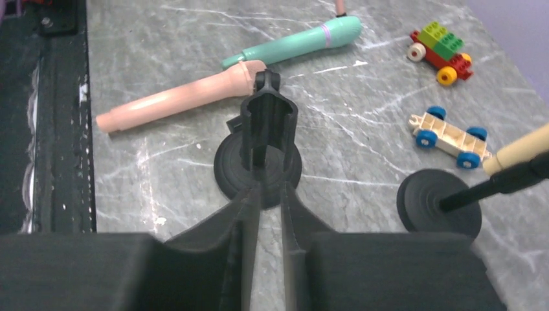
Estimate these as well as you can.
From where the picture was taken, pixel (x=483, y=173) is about 406 mm away.
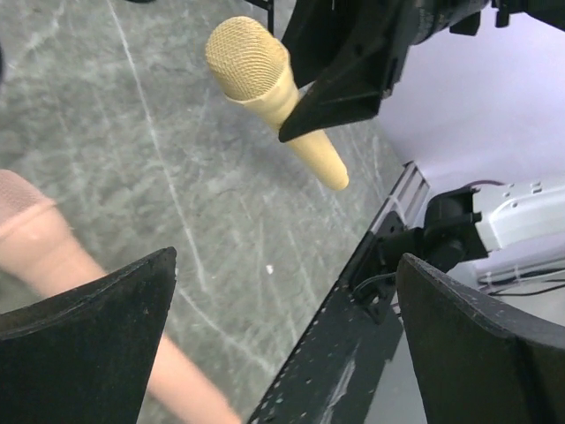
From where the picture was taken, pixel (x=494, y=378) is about 72 mm away.
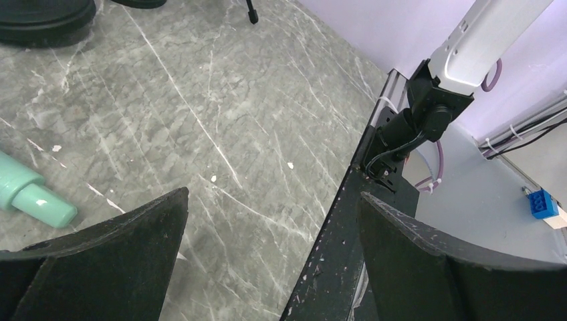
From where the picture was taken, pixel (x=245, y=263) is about 280 mm away.
